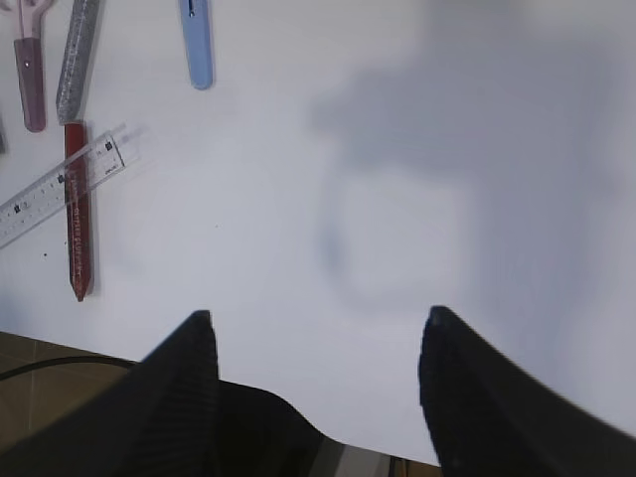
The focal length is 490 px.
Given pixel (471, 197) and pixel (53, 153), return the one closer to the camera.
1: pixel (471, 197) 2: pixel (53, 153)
1
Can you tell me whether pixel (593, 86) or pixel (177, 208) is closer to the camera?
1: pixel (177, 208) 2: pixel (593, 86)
2
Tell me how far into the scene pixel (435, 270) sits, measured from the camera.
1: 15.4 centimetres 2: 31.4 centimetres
2
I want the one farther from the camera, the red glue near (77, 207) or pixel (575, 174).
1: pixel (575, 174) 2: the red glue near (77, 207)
2
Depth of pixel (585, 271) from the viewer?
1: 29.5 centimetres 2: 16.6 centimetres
1
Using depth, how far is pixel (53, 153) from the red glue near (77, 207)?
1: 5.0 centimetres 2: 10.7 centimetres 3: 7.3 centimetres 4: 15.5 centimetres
1
